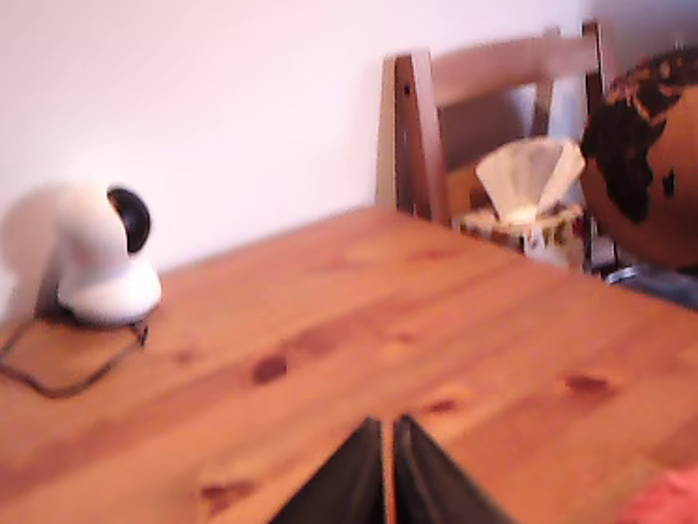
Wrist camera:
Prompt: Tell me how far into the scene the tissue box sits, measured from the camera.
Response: 104.3cm

